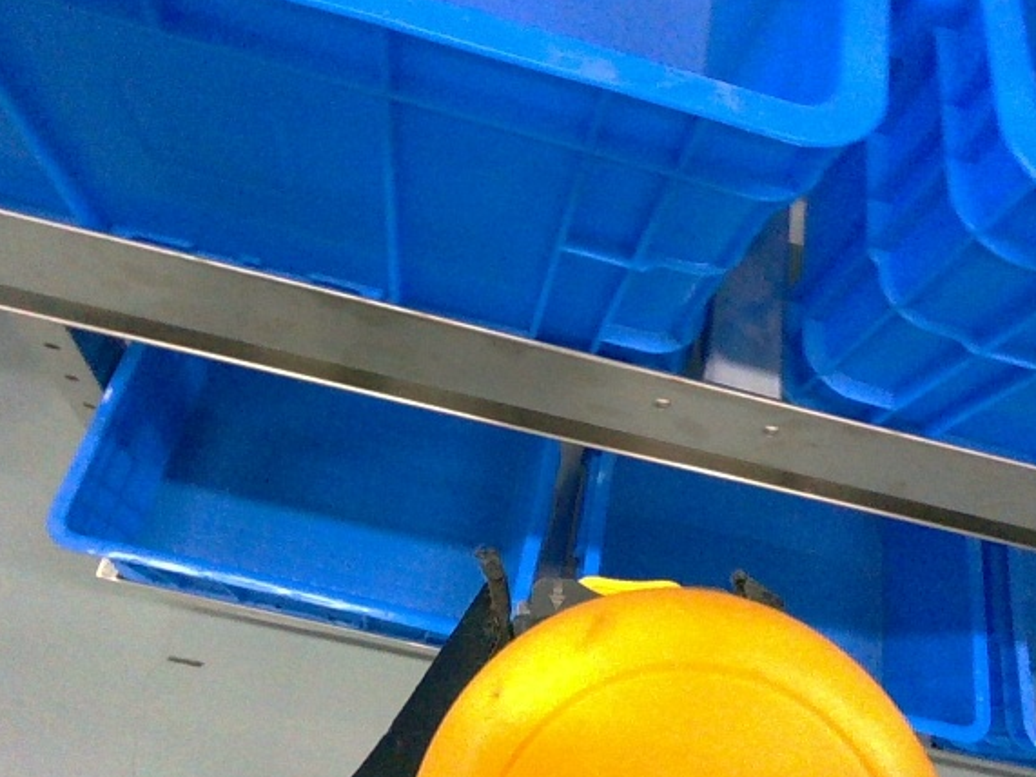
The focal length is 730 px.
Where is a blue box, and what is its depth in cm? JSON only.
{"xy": [322, 536], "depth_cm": 79.2}
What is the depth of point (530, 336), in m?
0.319
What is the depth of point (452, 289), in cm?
30.0
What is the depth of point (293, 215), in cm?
27.6
